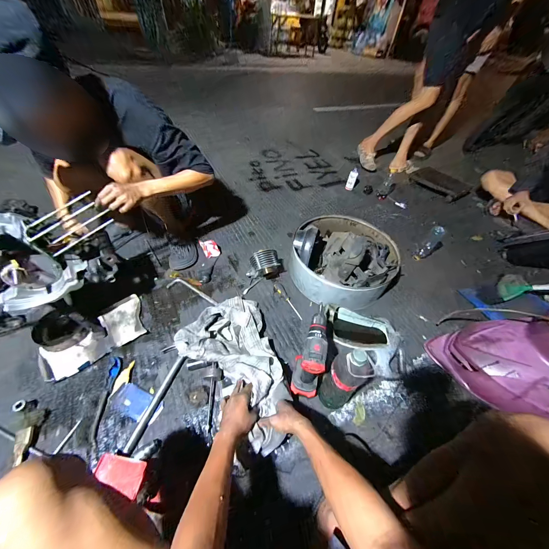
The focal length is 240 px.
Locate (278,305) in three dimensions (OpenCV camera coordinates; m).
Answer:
(0.016, 0.123, 0.939)

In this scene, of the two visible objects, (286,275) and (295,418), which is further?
(286,275)

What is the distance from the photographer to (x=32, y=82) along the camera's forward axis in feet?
1.944

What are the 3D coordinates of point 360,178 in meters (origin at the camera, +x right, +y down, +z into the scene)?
(0.605, -0.674, 1.651)

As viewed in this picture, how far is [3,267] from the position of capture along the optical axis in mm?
557

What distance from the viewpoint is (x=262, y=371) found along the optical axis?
0.638m

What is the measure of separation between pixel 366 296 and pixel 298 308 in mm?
257

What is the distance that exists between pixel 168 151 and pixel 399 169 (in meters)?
1.645

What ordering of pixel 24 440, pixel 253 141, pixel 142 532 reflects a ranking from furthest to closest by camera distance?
pixel 253 141 > pixel 24 440 > pixel 142 532

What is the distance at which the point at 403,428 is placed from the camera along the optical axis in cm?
67.2

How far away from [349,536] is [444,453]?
0.609 feet

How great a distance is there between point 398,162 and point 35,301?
82.93 inches

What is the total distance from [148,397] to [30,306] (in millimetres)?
395

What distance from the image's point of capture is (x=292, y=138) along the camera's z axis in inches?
79.70

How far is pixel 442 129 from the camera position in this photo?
1.941 metres

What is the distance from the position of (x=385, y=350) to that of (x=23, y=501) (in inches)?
30.72

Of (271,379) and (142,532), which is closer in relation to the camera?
(142,532)

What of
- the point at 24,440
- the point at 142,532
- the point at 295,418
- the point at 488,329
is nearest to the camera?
the point at 142,532

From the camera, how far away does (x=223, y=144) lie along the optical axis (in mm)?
1849

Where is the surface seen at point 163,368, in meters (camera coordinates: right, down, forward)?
(-0.354, 0.299, 0.754)

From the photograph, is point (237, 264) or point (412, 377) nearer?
point (412, 377)

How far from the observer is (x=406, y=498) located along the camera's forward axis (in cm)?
36.8

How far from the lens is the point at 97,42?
1.362 meters
